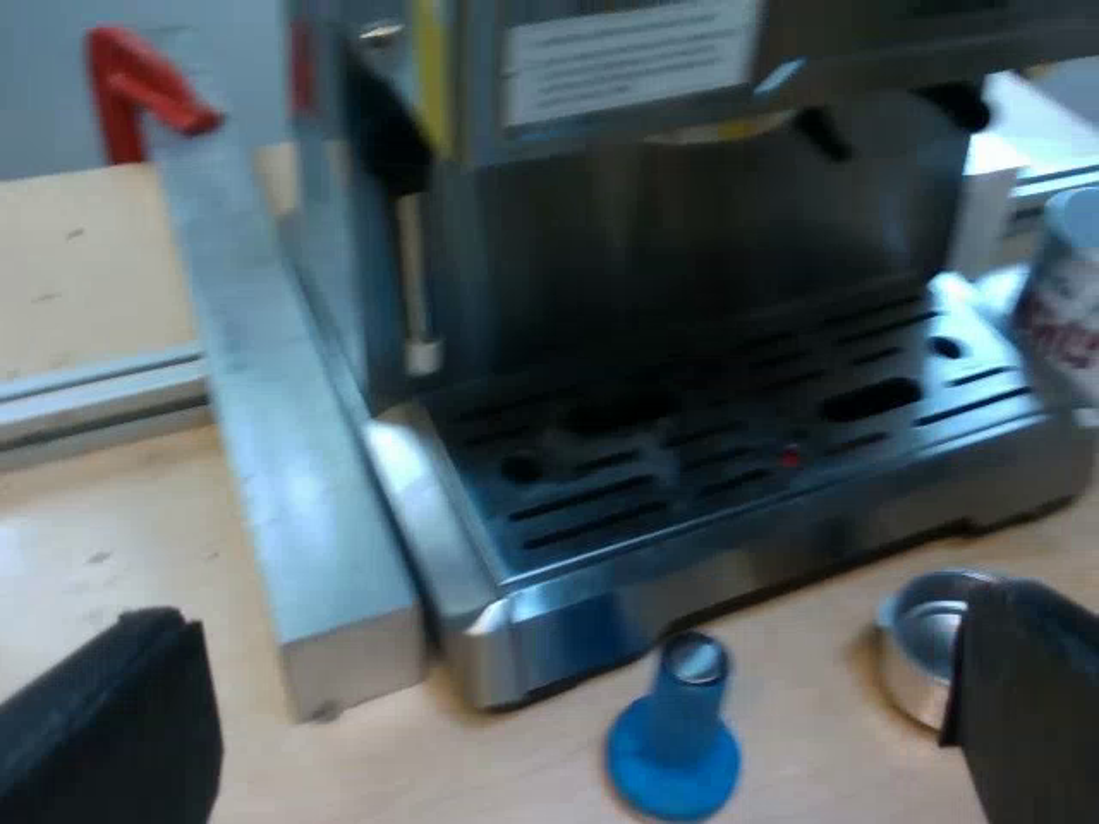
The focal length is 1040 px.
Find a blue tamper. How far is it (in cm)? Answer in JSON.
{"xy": [673, 749], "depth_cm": 36.8}
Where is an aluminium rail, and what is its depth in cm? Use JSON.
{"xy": [275, 447], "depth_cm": 44.4}
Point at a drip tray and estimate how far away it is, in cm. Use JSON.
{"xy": [739, 464], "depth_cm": 44.1}
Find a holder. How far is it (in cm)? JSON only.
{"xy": [933, 627], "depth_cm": 42.9}
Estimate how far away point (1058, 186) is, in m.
0.68
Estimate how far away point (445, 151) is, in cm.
27.4
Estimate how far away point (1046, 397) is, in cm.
47.9
